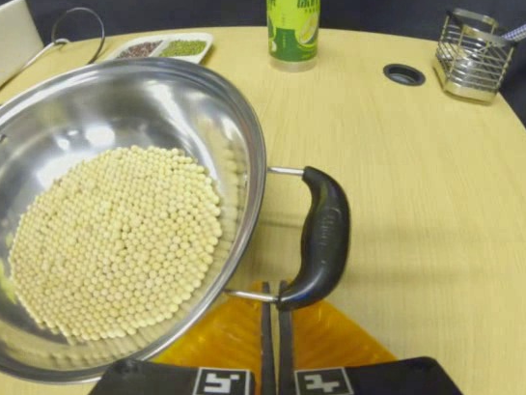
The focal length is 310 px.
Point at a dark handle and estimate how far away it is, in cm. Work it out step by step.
Position in the image: (325, 231)
Endpoints: (301, 239), (348, 248)
Apparent span = √((348 - 301)² + (248 - 239)²) = 48 px
Physical span ≈ 2.0 cm
Distance from the camera = focal length × physical span / apparent span = 310 × 2.0 / 48 = 12.9 cm
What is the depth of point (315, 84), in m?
0.35
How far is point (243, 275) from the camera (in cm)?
18.6
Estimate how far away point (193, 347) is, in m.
0.09
